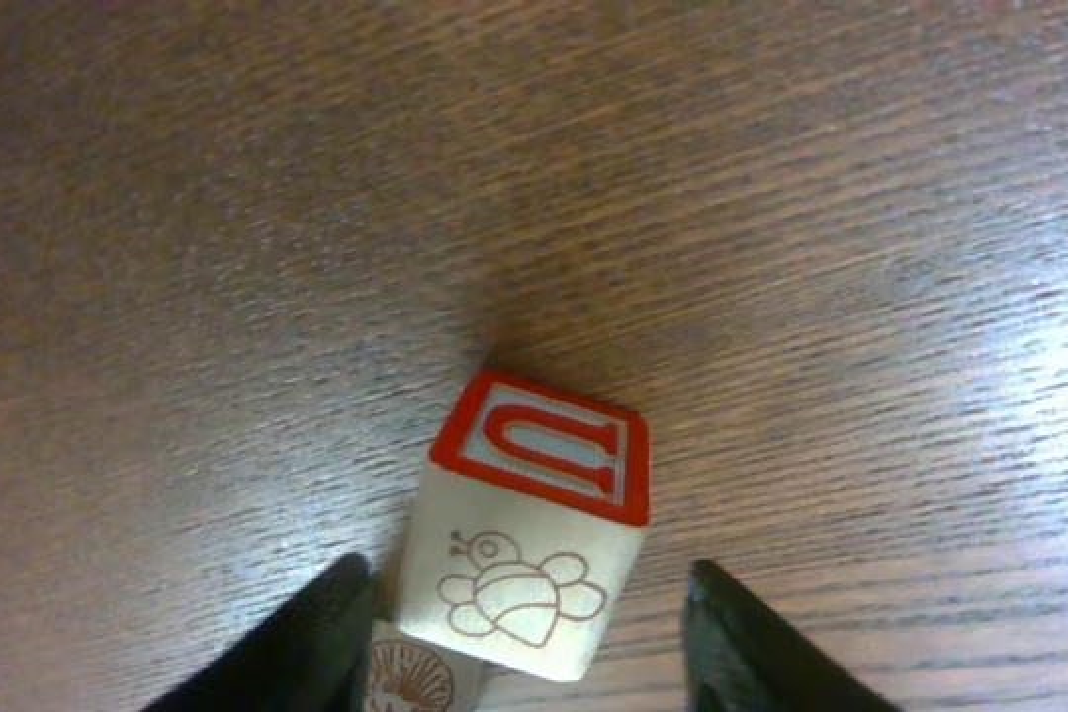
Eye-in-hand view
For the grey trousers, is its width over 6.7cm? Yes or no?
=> Can't see any grey trousers
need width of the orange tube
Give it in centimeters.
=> No orange tube in view
